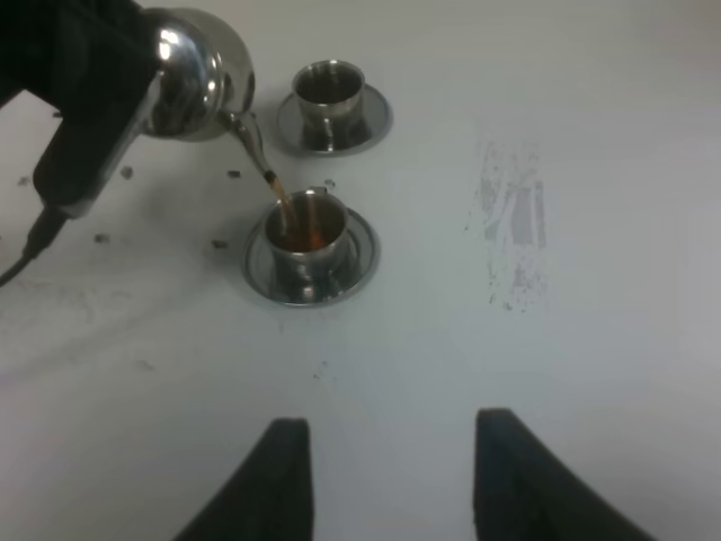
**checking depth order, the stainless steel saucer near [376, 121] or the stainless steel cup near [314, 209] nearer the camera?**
When the stainless steel saucer near [376, 121] and the stainless steel cup near [314, 209] are compared by distance to the camera, the closer is the stainless steel cup.

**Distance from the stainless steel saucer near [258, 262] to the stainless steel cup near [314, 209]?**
The stainless steel saucer near [258, 262] lies at a distance from the stainless steel cup near [314, 209] of about 54 millimetres.

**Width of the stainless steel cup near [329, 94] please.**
The breadth of the stainless steel cup near [329, 94] is about 51 millimetres.

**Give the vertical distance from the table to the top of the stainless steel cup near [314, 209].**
Measured up from the table, the highest point of the stainless steel cup near [314, 209] is at 43 millimetres.

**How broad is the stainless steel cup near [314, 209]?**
The stainless steel cup near [314, 209] measures 53 millimetres across.

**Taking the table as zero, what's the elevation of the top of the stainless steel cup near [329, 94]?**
The top of the stainless steel cup near [329, 94] is 40 millimetres above the table.

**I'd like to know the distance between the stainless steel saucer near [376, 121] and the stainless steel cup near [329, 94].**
The Euclidean distance from the stainless steel saucer near [376, 121] to the stainless steel cup near [329, 94] measures 45 millimetres.

